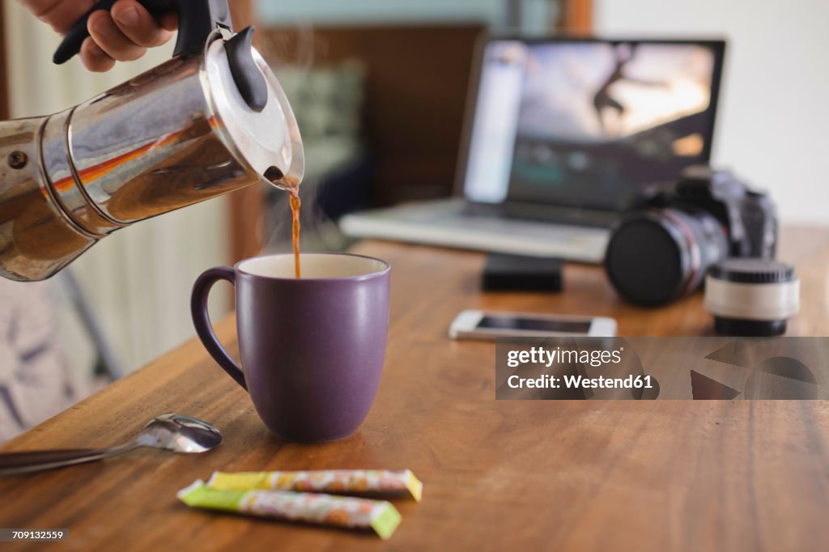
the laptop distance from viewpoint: 129 centimeters
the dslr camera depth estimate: 100 centimeters
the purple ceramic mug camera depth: 72 centimeters
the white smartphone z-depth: 93 centimeters
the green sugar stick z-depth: 66 centimeters
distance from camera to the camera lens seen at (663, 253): 100 centimeters
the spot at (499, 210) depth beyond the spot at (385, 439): 59 centimeters
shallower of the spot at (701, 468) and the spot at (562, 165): the spot at (701, 468)
